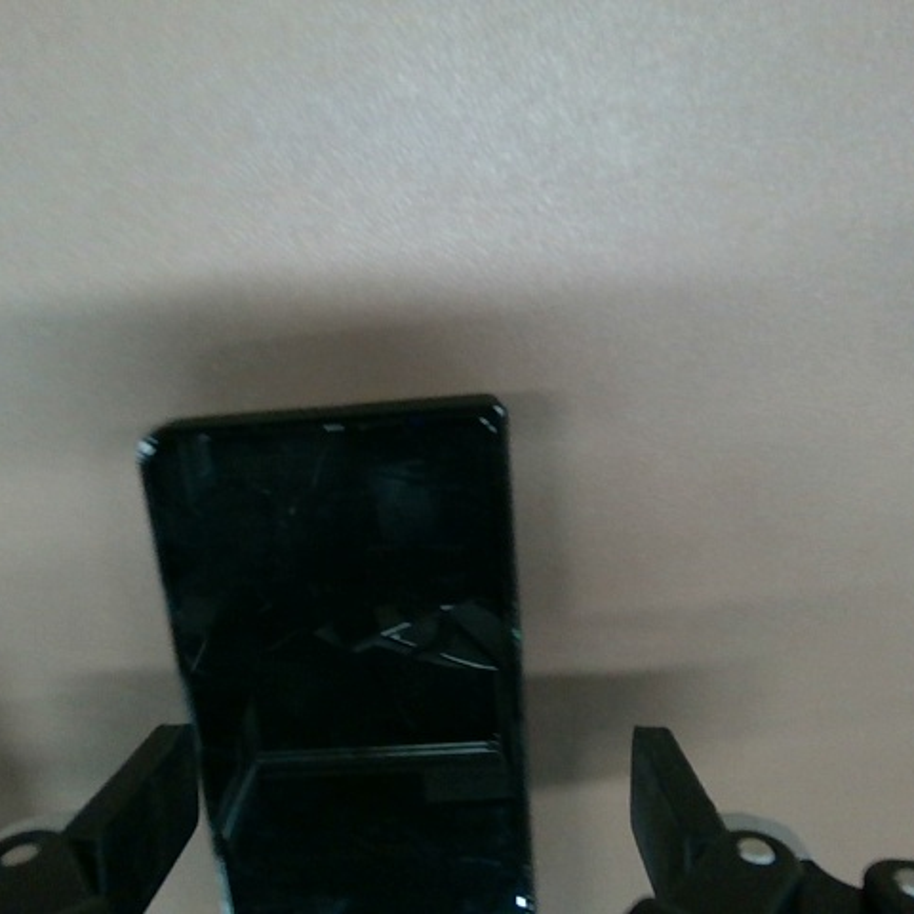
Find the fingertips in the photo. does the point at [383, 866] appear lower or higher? Lower.
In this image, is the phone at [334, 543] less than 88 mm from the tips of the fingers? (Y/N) Y.
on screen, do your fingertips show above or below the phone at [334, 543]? Below.
